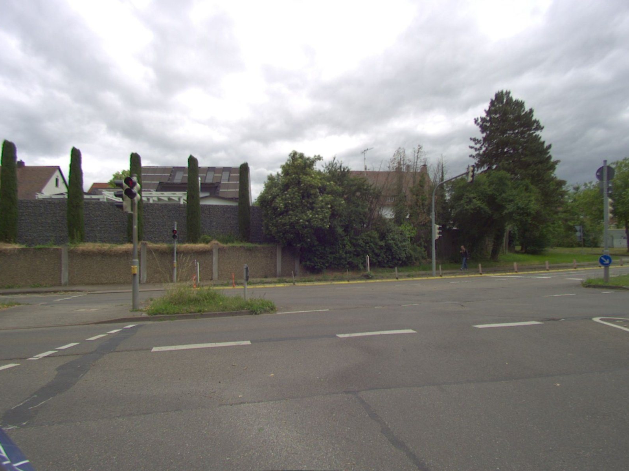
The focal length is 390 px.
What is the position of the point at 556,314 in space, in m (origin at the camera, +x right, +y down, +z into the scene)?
(5.37, 1.71, 8.92)

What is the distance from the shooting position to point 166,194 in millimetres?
39759

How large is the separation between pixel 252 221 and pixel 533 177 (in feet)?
81.9

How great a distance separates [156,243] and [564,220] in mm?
50520

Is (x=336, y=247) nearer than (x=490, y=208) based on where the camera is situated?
Yes

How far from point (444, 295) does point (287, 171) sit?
46.9 ft

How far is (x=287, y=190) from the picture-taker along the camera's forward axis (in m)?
24.6

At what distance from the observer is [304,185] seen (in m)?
24.3

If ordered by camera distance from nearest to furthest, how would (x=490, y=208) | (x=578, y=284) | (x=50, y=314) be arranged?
1. (x=50, y=314)
2. (x=578, y=284)
3. (x=490, y=208)

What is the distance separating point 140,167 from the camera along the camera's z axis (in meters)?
24.5

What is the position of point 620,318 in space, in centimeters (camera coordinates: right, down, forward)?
(615, 162, 813)

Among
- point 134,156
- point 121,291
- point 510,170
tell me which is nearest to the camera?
point 121,291

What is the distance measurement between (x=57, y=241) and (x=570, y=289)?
26897 millimetres

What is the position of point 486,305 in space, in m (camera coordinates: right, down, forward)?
(4.43, 1.76, 10.32)

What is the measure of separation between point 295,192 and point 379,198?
285 inches

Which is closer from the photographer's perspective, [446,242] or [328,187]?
[328,187]

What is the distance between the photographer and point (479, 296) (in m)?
12.4

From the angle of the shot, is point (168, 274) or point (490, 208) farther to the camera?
point (490, 208)

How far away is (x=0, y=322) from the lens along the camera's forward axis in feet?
29.1

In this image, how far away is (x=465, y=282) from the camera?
19.3 metres

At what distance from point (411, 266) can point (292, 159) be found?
12.3 m

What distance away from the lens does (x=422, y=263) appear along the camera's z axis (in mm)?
30855

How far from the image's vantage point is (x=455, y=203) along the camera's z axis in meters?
31.2
